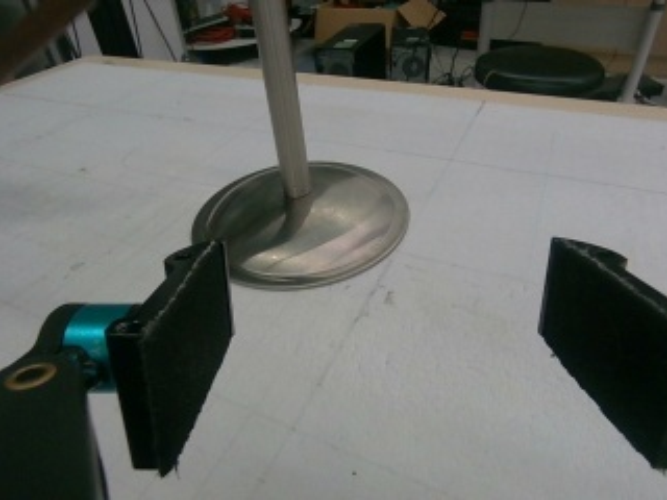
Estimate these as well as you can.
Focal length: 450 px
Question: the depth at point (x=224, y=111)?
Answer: About 19.0 inches.

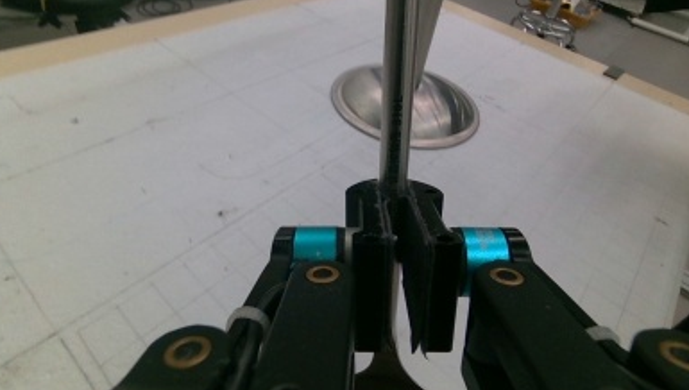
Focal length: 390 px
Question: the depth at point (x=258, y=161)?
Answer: About 11.8 inches.

